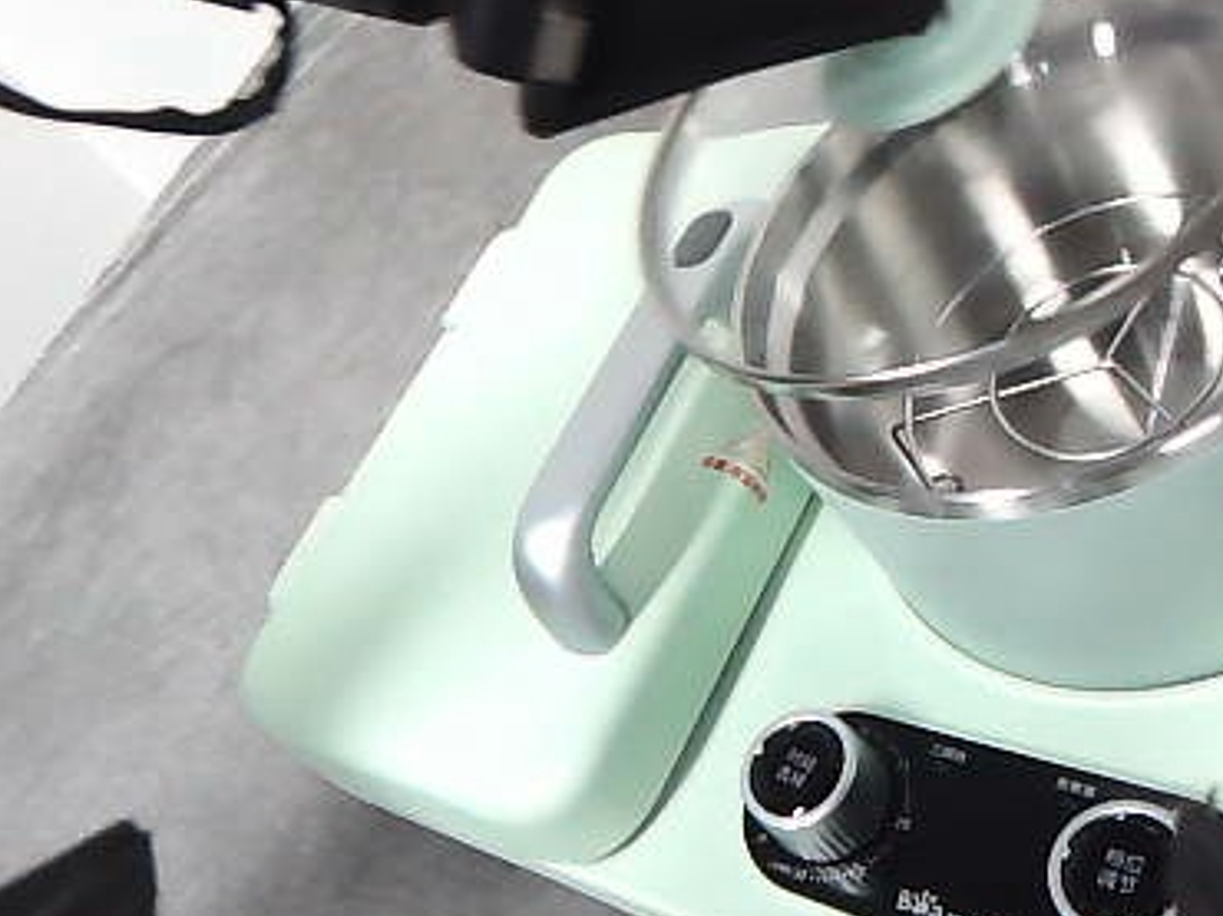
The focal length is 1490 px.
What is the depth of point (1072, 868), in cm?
32.3
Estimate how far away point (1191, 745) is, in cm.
34.5
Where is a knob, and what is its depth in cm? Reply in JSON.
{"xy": [814, 775], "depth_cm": 36.8}
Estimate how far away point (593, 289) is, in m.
0.507
